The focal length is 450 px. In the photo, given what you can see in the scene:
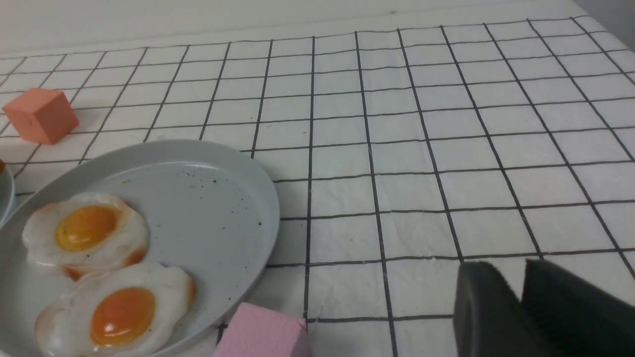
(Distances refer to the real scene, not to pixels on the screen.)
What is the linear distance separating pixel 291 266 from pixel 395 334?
7.7cm

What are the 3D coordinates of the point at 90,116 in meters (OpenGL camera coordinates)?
(-0.224, 0.066, -0.427)

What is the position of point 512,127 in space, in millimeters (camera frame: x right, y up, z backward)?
(152, 49, -371)

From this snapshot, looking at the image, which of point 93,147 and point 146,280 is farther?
point 93,147

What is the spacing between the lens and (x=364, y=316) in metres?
0.255

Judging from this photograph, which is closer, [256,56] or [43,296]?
[43,296]

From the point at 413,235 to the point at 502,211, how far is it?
0.065 m

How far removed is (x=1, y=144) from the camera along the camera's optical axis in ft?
1.327

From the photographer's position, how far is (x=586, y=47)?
45.6cm

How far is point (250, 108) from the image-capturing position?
41.9 cm

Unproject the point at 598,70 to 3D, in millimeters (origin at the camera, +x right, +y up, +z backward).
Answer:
(255, 110, -424)

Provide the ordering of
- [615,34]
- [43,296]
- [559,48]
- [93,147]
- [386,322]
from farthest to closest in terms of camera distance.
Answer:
[615,34], [559,48], [93,147], [43,296], [386,322]

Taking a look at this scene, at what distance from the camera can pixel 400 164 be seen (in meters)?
0.348

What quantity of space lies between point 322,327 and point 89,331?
5.12 inches

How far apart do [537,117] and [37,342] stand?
1.281ft

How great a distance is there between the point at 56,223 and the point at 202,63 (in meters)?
0.243

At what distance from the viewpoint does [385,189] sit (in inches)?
12.93

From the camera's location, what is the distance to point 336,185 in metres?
0.335

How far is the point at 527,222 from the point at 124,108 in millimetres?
365

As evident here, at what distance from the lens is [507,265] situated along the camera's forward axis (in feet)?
0.900

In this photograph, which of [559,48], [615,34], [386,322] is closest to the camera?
[386,322]

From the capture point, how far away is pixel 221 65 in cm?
48.1

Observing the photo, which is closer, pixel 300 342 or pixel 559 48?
pixel 300 342
